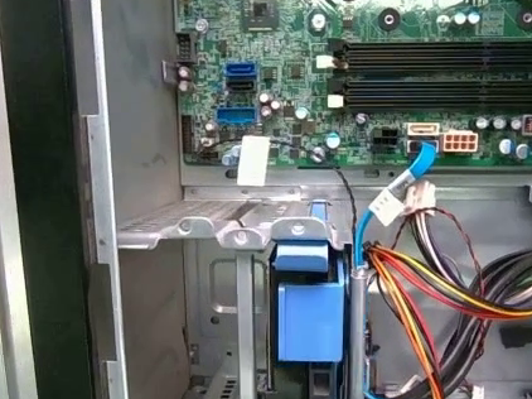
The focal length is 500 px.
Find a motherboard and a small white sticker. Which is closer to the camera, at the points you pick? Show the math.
Motherboard: pixel (356, 47), depth ≈ 27.0 cm
Small white sticker: pixel (251, 173), depth ≈ 23.2 cm
Depths: 23.2 < 27.0
Closer to the camera: small white sticker
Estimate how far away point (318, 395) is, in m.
0.171
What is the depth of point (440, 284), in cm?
23.8
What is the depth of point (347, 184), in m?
0.292
